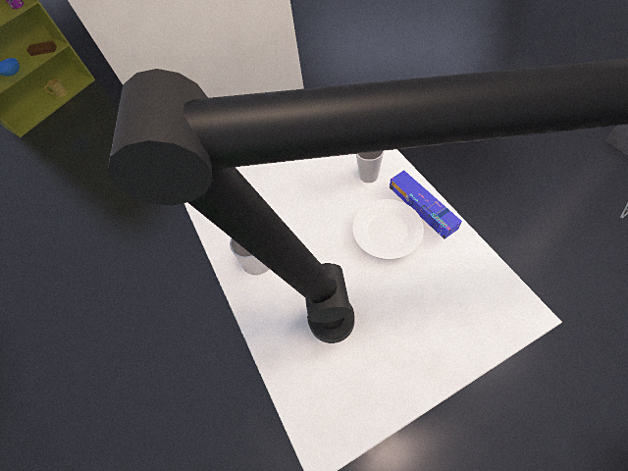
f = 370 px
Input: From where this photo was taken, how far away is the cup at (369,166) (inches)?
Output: 34.4
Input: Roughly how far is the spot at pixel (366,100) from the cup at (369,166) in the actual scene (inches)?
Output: 23.6
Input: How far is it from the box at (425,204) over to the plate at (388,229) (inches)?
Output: 4.0
